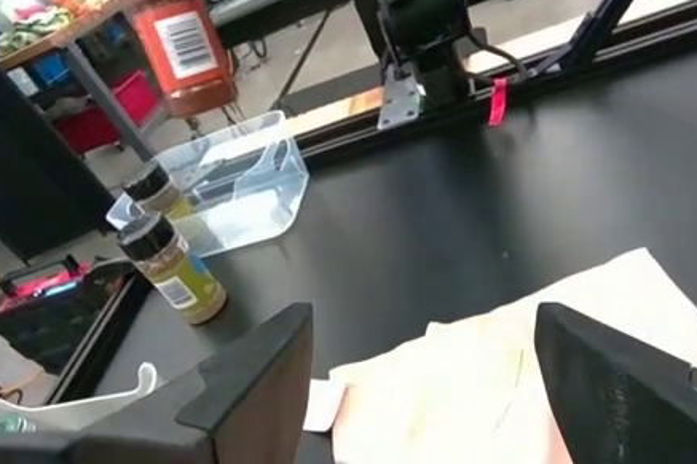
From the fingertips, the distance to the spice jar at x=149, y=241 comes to 37.7 centimeters.
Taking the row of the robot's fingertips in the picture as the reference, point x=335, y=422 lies below it.
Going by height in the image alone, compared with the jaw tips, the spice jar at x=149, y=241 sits higher.
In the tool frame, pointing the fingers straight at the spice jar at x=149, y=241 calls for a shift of 20.3 centimeters to the left and 9.8 centimeters down.
